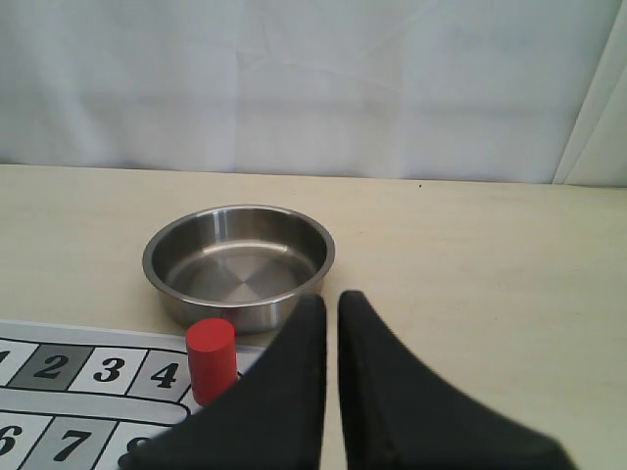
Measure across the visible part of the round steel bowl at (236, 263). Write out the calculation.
Actual size ~ 16.5 cm
Edge pixels: (143, 269), (329, 269)
Size in the image = 329 - 143 = 186 px
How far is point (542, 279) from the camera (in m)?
0.504
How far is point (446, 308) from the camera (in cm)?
45.7
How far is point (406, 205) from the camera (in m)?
0.644
